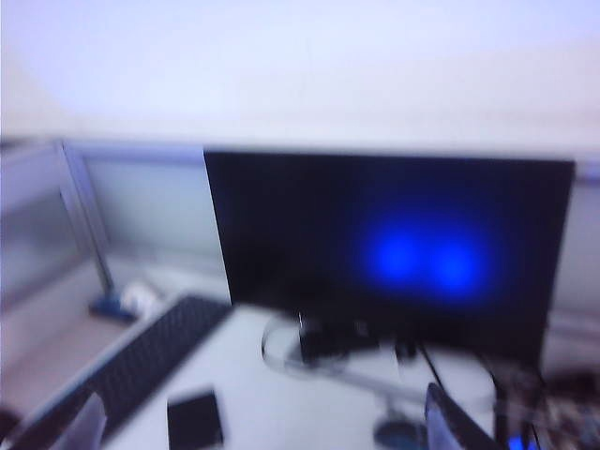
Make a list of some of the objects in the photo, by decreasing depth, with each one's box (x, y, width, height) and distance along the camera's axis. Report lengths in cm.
1. blue object: [89, 292, 48, 30], 106.1 cm
2. black keyboard: [11, 296, 221, 154], 77.4 cm
3. black square object: [168, 391, 55, 59], 69.2 cm
4. black computer monitor: [205, 149, 369, 217], 59.8 cm

